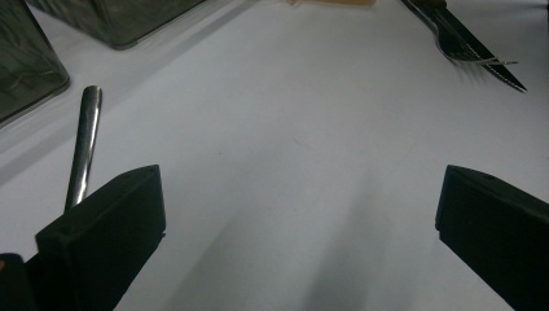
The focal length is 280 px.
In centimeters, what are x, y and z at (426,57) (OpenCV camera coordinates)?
(11.7, -7.6, 21.5)

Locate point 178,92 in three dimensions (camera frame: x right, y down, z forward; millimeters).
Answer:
(-59, -38, 171)

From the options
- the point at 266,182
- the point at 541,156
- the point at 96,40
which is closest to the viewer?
the point at 266,182

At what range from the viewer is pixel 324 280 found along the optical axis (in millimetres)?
117

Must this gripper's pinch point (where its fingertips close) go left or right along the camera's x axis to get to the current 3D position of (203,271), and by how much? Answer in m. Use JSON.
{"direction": "left", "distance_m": 0.039}

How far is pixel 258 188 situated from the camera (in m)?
0.14

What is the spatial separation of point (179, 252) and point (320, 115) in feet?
0.35

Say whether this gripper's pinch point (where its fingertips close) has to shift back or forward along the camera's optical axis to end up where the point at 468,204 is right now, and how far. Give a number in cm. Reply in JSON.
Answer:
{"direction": "back", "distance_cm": 4.1}

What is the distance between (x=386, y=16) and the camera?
0.806 ft

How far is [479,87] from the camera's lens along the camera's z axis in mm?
200

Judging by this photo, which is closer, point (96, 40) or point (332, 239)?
point (332, 239)

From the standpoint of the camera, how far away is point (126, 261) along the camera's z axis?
0.07 meters

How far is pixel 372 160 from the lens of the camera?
155 millimetres

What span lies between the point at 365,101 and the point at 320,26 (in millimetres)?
86

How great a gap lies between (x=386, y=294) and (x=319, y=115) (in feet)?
0.33

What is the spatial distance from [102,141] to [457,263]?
0.18 meters

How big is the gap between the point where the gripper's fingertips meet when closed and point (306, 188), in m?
0.03

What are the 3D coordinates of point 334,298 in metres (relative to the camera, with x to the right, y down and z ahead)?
(0.024, 0.058, 0.113)

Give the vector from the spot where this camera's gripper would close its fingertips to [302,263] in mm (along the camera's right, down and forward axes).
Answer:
(2, 39, 7)

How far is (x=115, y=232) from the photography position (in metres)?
0.06

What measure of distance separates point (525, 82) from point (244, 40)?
8.33 inches

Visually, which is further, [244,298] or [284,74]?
[284,74]

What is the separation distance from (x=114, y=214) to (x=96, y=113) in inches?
4.72

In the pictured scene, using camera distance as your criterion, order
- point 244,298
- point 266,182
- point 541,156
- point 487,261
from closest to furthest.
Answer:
point 487,261, point 244,298, point 266,182, point 541,156

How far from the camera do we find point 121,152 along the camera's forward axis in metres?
0.14

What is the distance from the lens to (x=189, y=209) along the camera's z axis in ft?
0.42

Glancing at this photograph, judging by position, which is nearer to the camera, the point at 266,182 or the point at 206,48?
the point at 266,182
